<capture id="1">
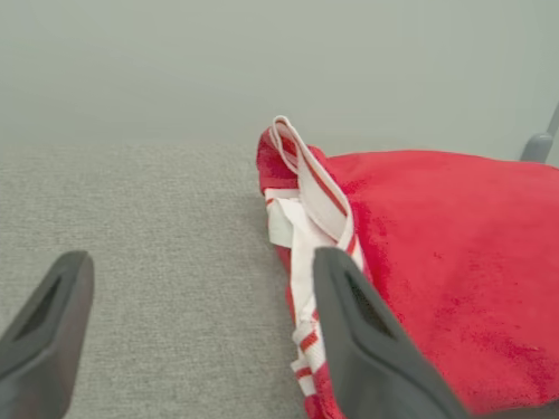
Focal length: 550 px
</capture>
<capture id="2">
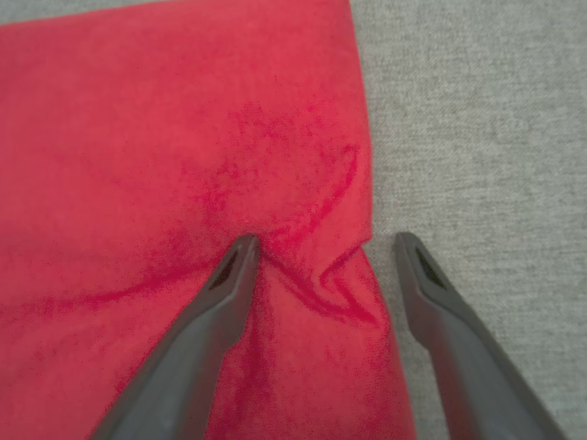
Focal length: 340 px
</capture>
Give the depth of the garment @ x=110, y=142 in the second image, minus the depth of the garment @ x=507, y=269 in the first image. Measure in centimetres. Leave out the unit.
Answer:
-16.6
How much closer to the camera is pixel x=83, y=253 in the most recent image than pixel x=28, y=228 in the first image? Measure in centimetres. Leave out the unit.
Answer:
19.2
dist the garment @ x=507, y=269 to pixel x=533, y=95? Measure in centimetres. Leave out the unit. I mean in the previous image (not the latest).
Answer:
72.4
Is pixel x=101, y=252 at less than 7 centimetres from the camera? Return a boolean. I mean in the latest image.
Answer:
false
